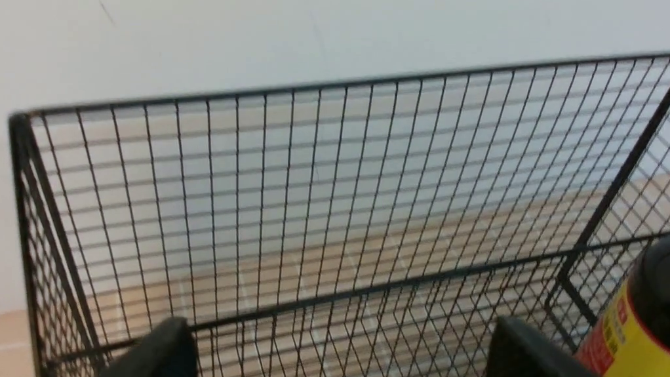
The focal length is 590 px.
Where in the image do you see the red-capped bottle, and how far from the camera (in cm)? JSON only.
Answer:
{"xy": [663, 336], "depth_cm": 26.4}

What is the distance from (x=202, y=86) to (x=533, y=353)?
0.287m

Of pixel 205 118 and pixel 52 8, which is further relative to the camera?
pixel 205 118

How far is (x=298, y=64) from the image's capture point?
14.36 inches

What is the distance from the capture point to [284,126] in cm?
39.0

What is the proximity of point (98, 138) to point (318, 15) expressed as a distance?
0.144 meters

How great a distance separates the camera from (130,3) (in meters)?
0.299

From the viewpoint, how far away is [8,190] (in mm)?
355

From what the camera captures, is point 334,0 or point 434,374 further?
point 434,374

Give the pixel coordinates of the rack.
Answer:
(355, 86)

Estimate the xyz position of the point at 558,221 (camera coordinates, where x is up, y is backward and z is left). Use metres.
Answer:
(-0.034, -0.611, -0.230)

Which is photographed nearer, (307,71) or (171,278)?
(307,71)

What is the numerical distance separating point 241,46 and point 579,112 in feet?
1.086

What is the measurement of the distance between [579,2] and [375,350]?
29.9 centimetres

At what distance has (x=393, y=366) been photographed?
0.462 metres

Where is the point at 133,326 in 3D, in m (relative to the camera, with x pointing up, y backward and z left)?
(-0.107, -0.455, 0.156)

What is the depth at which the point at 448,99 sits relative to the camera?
437 mm

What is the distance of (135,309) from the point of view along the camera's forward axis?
0.465 meters

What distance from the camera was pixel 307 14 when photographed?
1.118 ft
